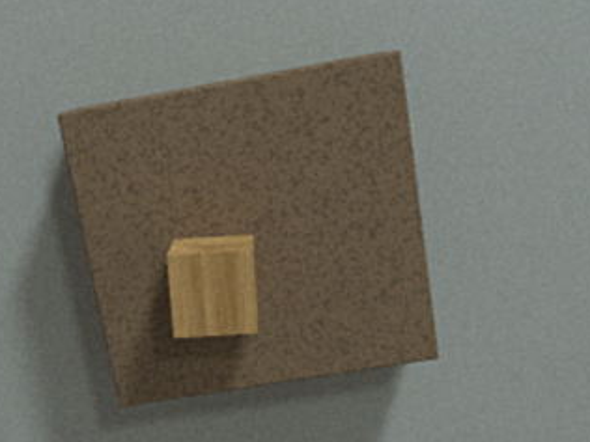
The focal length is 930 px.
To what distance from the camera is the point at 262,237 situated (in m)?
0.325

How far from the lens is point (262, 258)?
326 millimetres

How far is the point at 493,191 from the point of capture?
36.9 cm

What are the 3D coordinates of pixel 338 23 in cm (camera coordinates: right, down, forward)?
(1.6, -7.3, 35.6)

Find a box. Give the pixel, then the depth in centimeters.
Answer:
(271, 185), 32.2 centimeters

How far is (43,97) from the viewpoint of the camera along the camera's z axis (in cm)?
35.5

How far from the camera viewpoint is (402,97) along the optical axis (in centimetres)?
31.9

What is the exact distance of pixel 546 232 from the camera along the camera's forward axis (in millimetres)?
373

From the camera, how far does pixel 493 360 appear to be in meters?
0.381

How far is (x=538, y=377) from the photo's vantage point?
383mm

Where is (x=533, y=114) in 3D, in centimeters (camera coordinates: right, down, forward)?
(8.8, -3.9, 36.5)

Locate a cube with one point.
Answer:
[213,286]
